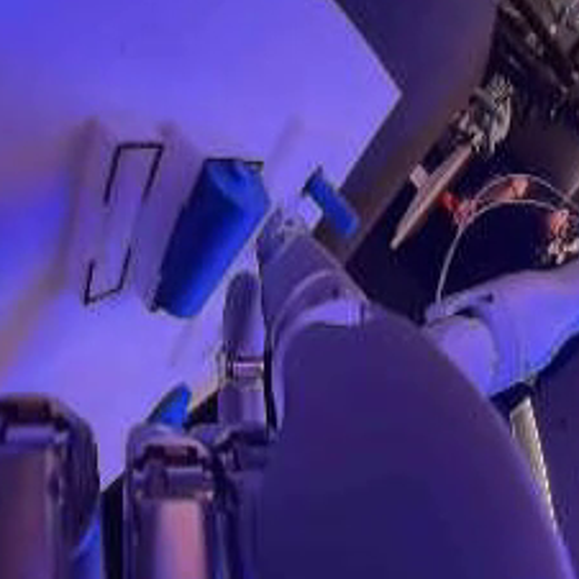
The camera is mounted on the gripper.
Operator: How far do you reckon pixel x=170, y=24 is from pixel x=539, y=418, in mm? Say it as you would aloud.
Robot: three thousand three hundred thirty-three millimetres
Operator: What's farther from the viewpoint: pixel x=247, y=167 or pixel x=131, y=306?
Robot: pixel x=131, y=306
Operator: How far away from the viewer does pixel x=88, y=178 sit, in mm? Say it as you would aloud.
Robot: one hundred two millimetres
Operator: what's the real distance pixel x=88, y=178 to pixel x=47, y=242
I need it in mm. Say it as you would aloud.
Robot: twenty-four millimetres
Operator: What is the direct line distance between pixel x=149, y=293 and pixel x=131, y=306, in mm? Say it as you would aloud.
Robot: thirty-three millimetres
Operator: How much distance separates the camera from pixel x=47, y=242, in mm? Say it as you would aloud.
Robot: one hundred four millimetres
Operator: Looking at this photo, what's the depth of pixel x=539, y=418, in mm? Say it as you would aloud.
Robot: two thousand four hundred twenty-seven millimetres
